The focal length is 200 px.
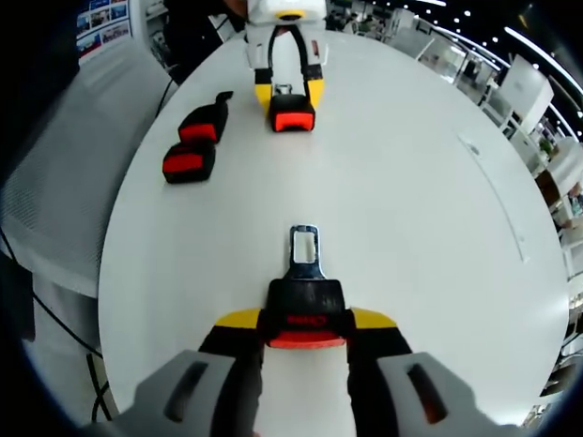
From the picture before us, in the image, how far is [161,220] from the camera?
0.163m

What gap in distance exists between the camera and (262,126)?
23.5cm

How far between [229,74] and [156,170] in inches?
12.02

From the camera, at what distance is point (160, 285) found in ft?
0.438

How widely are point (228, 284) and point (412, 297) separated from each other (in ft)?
0.497

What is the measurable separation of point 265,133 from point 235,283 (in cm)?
17.6

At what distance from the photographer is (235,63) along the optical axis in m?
0.398

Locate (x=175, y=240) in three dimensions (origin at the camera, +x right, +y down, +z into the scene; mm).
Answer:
(-103, 19, 154)

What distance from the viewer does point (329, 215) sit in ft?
0.567

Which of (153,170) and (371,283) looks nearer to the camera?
(371,283)

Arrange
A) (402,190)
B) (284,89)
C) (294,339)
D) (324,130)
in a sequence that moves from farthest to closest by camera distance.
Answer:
(284,89) → (324,130) → (402,190) → (294,339)

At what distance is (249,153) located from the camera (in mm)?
208

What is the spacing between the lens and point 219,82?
0.323 meters

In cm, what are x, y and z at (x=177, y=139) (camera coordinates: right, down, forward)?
(-15.4, -10.8, 22.3)

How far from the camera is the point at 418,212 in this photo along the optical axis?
0.589 ft

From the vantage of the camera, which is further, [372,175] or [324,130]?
[324,130]

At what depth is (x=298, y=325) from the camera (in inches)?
4.07

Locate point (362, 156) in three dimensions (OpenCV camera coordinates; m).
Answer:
(0.083, -0.074, 0.214)

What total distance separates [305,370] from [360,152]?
0.227 m

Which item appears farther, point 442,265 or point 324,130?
point 324,130

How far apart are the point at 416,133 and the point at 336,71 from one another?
0.857ft

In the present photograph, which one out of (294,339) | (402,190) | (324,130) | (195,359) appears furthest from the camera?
(324,130)

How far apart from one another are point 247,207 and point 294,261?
0.065 metres
